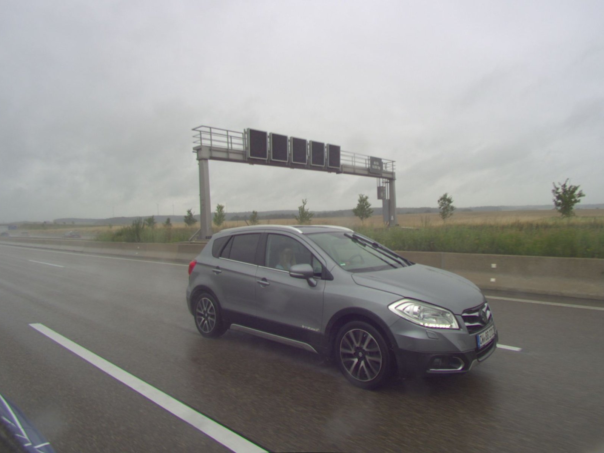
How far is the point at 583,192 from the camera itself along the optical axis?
29435 mm

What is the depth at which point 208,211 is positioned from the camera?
63.7 ft

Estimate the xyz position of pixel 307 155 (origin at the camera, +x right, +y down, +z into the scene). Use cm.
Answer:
(34, -452, 2463)

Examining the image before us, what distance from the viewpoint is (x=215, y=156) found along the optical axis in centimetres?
1973

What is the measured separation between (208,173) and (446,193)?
25.3 metres

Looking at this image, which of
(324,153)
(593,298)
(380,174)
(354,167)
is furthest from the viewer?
(380,174)

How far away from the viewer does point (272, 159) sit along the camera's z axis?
22267 mm

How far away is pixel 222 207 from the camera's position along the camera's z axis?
63.5 meters

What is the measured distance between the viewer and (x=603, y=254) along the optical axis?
814 centimetres

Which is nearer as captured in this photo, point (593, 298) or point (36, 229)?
point (36, 229)

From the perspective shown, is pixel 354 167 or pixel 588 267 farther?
pixel 354 167

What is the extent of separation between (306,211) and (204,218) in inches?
1199

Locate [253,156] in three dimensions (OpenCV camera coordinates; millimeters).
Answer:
(-2752, -3890, 21571)

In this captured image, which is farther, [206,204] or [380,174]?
[380,174]

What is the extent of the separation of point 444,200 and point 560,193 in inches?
386

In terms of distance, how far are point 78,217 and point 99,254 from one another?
84.1 ft

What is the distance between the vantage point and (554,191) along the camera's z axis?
30.0 metres

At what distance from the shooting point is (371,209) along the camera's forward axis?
42.3m

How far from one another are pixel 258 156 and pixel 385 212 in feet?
52.4

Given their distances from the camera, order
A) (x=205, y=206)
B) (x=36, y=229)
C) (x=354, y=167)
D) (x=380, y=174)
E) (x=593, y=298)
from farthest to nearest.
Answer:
1. (x=380, y=174)
2. (x=354, y=167)
3. (x=205, y=206)
4. (x=593, y=298)
5. (x=36, y=229)

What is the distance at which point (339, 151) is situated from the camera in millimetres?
27031

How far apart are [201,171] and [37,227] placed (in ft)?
53.0

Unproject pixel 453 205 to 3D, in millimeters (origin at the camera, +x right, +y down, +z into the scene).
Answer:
(14589, -1986, 35808)
